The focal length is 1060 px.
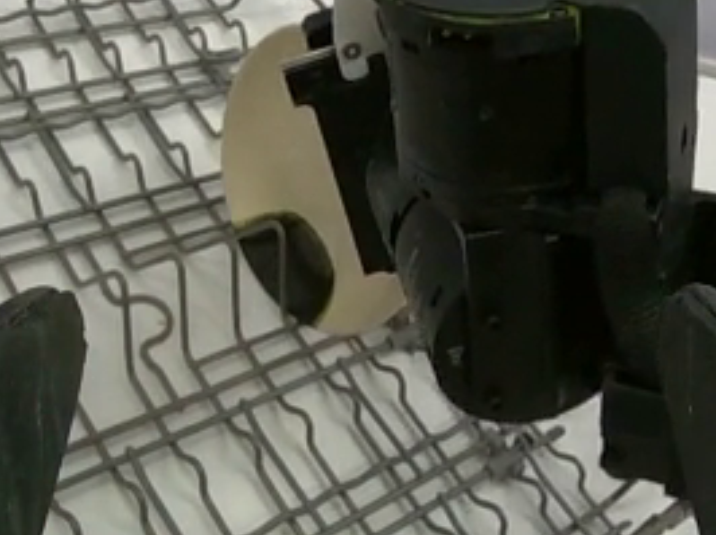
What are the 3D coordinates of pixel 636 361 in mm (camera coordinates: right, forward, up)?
(67, 250, -22)

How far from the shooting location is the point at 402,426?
1.711ft

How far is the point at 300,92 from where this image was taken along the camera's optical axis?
1.101ft

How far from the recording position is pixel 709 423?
131mm

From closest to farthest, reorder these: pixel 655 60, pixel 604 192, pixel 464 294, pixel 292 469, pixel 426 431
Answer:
pixel 655 60 < pixel 604 192 < pixel 464 294 < pixel 292 469 < pixel 426 431

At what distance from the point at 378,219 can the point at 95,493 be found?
20.4cm

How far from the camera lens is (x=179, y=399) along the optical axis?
484 mm

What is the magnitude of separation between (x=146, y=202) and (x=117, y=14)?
15.0 cm

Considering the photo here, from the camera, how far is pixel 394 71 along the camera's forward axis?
0.809 feet

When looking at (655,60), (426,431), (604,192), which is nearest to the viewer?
(655,60)

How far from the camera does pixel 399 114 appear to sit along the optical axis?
252 mm

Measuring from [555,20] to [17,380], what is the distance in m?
0.138

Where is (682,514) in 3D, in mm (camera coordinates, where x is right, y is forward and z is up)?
(134, 436, -102)

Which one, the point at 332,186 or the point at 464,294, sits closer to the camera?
the point at 464,294

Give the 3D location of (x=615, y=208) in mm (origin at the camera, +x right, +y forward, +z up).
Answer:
(59, 239, 14)

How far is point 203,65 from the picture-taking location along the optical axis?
63.4 cm

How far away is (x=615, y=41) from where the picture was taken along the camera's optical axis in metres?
0.220

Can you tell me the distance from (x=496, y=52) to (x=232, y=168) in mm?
343

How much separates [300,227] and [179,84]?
146 millimetres

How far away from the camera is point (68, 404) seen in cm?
14.9

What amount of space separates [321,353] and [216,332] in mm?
53

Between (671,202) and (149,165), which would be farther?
(149,165)

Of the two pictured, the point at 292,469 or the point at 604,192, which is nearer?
the point at 604,192
